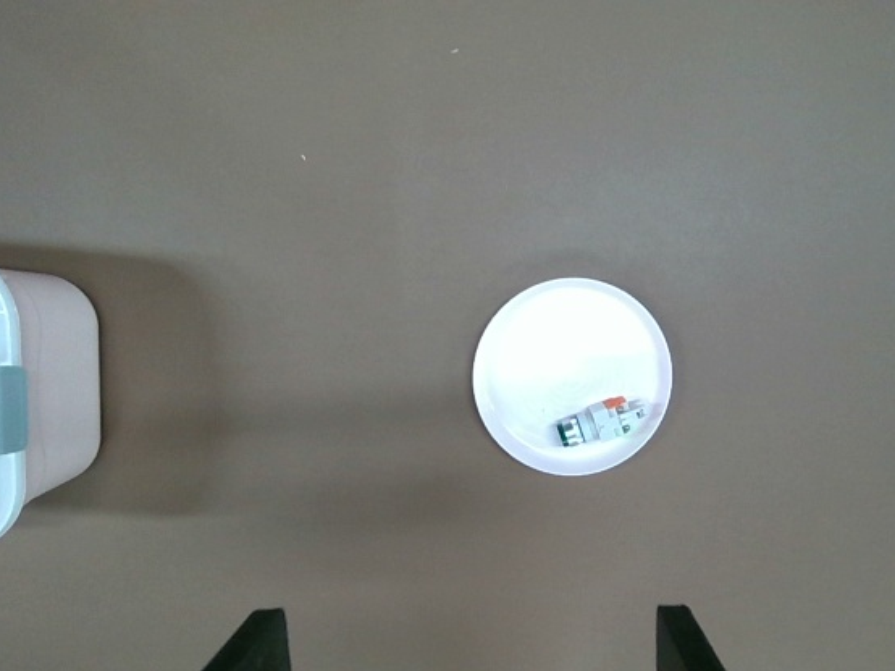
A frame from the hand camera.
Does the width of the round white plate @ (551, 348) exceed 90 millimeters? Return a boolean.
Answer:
True
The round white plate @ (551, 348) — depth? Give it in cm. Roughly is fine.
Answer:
59 centimeters
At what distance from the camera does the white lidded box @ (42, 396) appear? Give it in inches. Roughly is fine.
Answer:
20 inches
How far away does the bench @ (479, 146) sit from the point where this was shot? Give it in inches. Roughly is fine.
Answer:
22 inches
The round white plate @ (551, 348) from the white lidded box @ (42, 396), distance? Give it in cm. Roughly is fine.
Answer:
43 centimeters
